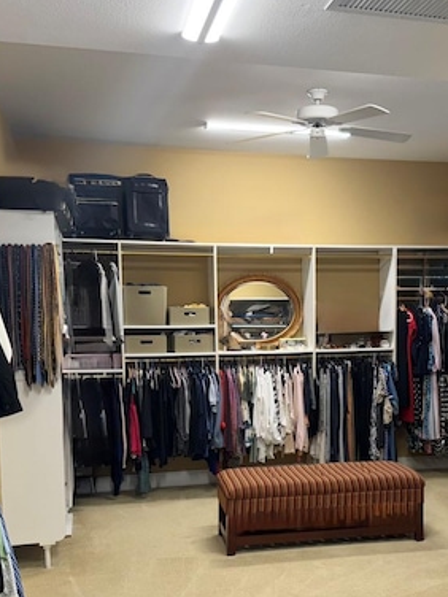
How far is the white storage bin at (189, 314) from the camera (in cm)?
549.6
